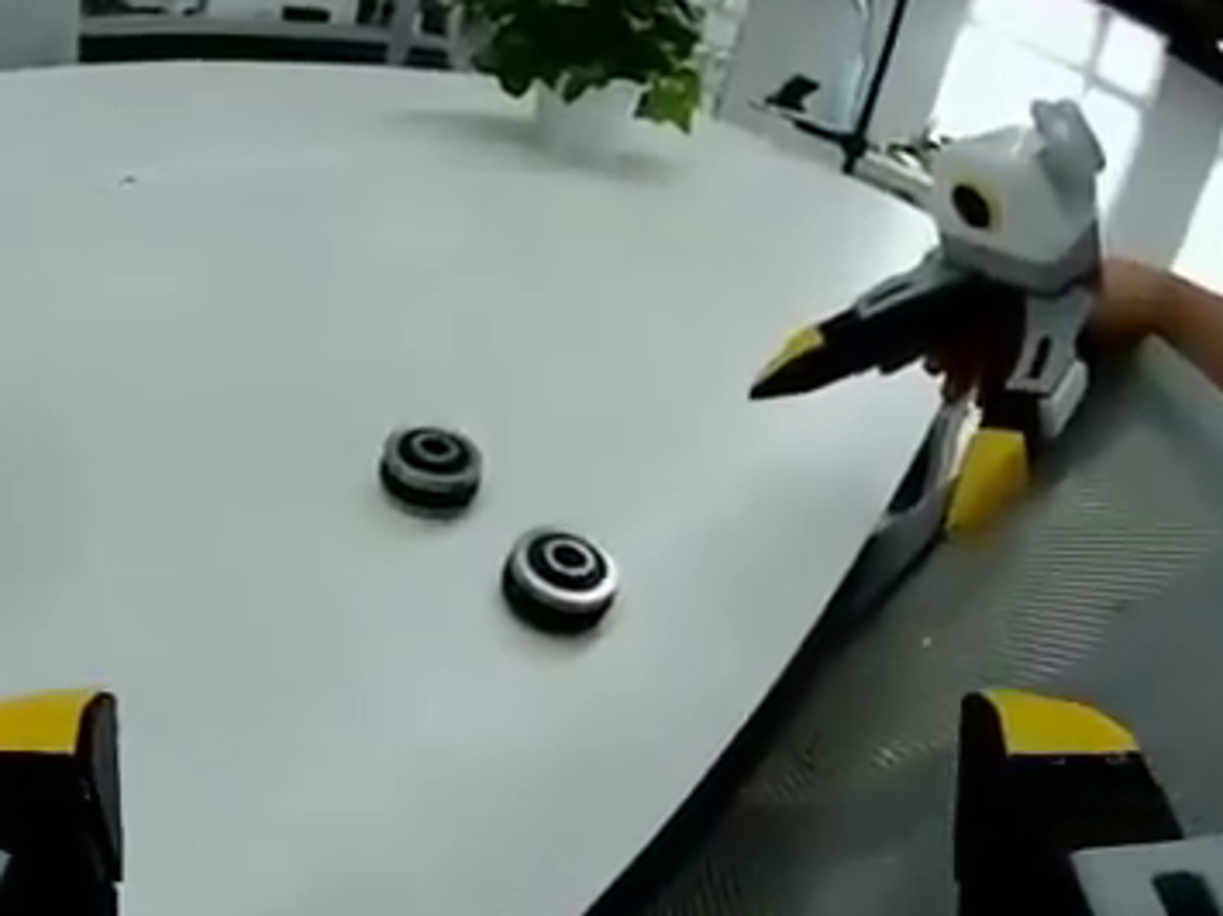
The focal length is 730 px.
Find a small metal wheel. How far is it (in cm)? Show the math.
Location: (563, 583)
Endpoints: (514, 546), (600, 615)
Size in the image = √((600 - 514)² + (615 - 546)²) = 110 px
Real size ≈ 4.1 cm
Distance from the camera = focal length · real size / size in the image = 730 · 4.1 / 110 = 27.2 cm
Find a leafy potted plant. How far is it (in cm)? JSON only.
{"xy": [587, 32], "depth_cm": 89.5}
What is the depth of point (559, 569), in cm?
26.2
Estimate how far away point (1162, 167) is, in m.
3.996
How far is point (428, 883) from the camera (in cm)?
16.1
